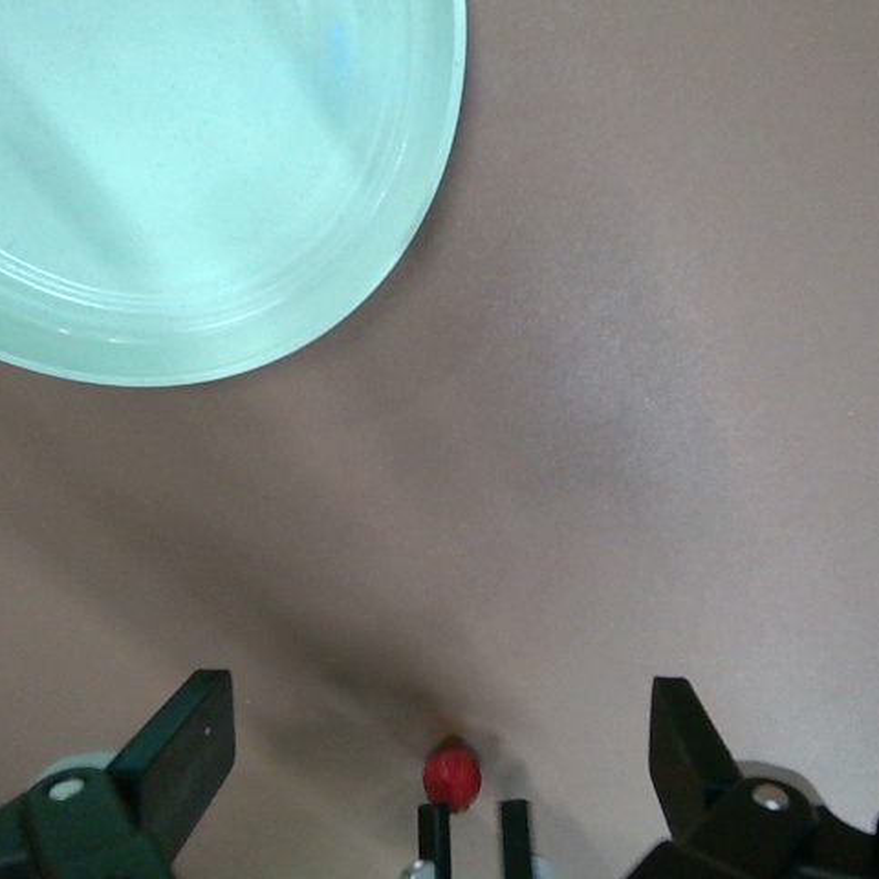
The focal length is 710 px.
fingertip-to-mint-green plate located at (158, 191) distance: 6.9 inches
